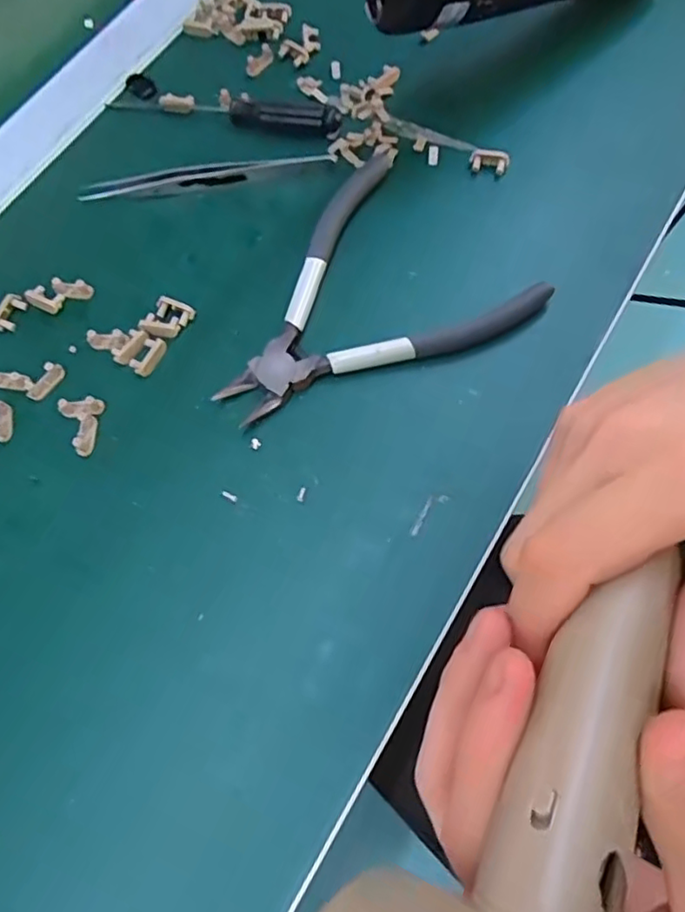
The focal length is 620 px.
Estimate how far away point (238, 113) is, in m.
0.327
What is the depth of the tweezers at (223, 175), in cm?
32.0
